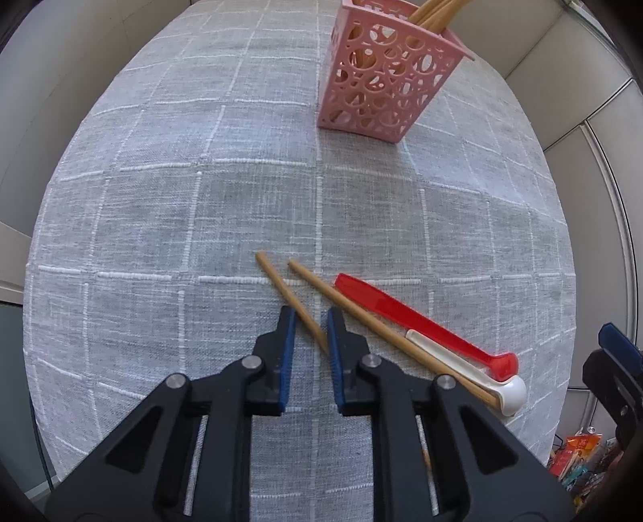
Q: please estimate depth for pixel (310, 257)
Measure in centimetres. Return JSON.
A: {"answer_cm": 13.3}
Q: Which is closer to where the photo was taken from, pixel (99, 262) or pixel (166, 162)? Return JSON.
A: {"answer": "pixel (99, 262)"}
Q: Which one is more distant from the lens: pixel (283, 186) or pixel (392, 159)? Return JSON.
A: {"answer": "pixel (392, 159)"}
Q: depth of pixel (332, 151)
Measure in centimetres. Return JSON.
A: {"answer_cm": 15.3}
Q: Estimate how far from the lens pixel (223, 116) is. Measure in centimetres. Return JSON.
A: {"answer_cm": 15.0}
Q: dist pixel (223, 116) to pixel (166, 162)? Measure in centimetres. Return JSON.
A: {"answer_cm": 5.2}
